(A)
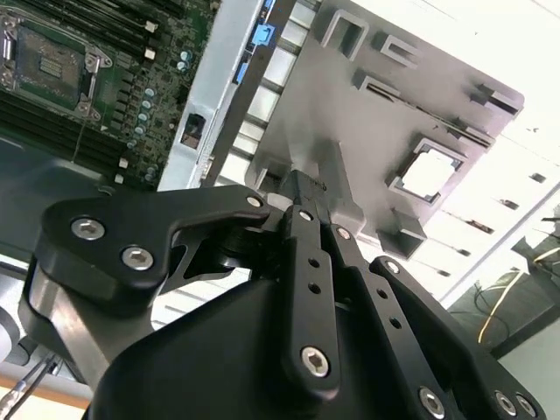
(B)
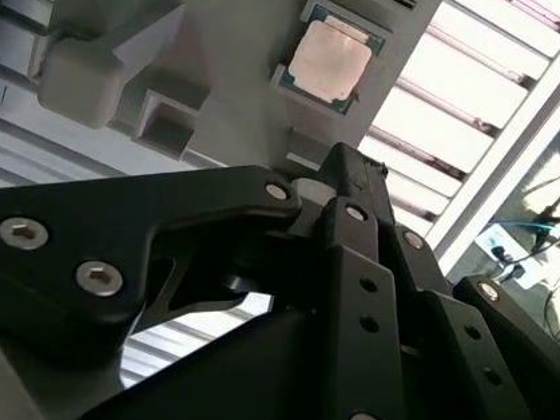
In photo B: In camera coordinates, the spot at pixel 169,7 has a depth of 32.3 centimetres.
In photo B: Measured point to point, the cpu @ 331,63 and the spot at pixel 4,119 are 23.9 centimetres apart.
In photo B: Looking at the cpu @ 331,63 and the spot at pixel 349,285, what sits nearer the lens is the spot at pixel 349,285.
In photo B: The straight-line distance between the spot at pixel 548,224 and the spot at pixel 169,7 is 121.9 centimetres.
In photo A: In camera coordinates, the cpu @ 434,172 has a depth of 35.8 centimetres.
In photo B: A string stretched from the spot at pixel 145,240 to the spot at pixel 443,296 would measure 5.8 centimetres.
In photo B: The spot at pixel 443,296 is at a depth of 10.4 centimetres.
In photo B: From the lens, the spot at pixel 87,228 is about 8.3 centimetres away.
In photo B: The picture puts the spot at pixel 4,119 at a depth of 39.0 centimetres.
